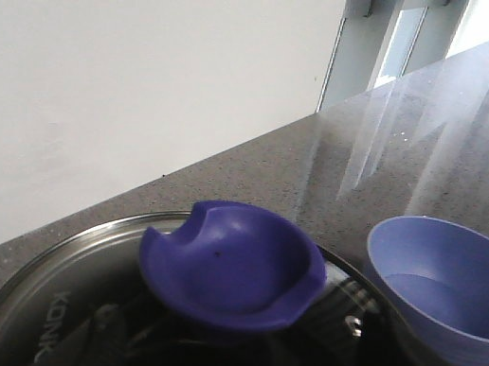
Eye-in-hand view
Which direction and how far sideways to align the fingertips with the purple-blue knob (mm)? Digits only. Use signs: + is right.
-4
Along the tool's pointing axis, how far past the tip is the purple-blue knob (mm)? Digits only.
43
